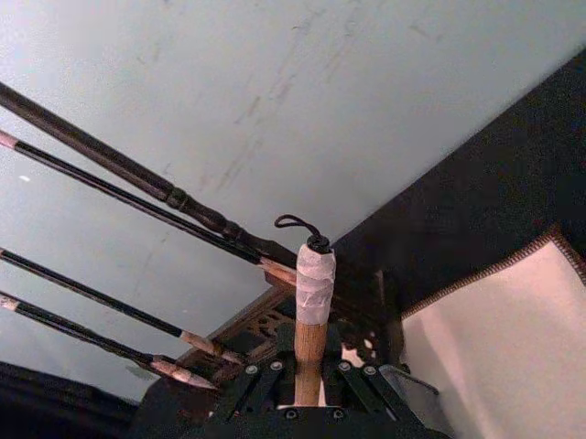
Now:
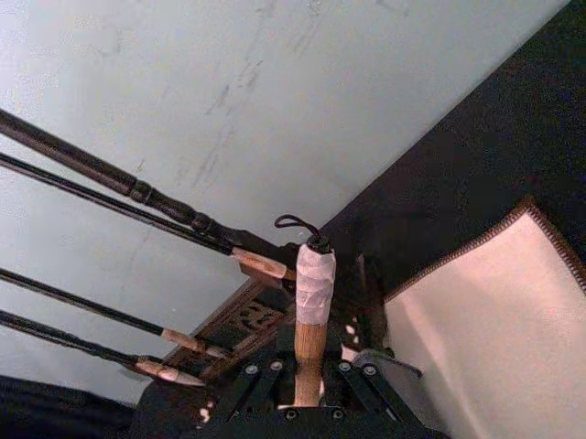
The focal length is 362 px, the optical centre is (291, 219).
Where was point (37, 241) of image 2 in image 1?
[59, 236]
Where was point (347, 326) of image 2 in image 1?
[365, 341]
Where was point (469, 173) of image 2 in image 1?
[493, 196]
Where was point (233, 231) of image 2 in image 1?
[260, 241]
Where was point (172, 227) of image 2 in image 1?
[203, 233]
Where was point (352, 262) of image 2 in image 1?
[371, 277]
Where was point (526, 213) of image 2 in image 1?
[551, 241]
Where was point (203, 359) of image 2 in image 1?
[217, 363]
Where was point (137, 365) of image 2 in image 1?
[152, 364]
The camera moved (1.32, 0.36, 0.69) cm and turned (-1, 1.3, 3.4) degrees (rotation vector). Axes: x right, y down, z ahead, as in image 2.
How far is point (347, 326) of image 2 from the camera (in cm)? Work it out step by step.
Match in image 1: (365, 341)
Lens distortion: small
Without the rotation = (365, 341) rotated by (1, -1.3, -3.4) degrees = (363, 329)
Parallax in x = 363 - 347 = 16 px
Pixels from centre = 363 - 291 = 72 px
Depth = (focal length * move right - pixels from centre * move ahead) / parallax = (362 * 1.32 - 72 * 0.69) / 16 = (477.84 - 49.68) / 16 = 428.16 / 16 = 26.8 cm
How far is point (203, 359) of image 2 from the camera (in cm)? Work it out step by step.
Match in image 1: (217, 363)
Lens distortion: small
Without the rotation = (217, 363) rotated by (1, -1.3, -3.4) degrees = (217, 361)
Parallax in x = 217 - 203 = 14 px
Pixels from centre = 217 - 291 = -74 px
Depth = (focal length * move right - pixels from centre * move ahead) / parallax = (362 * 1.32 - (-74) * 0.69) / 14 = (477.84 - (-51.06)) / 14 = 528.9 / 14 = 37.8 cm
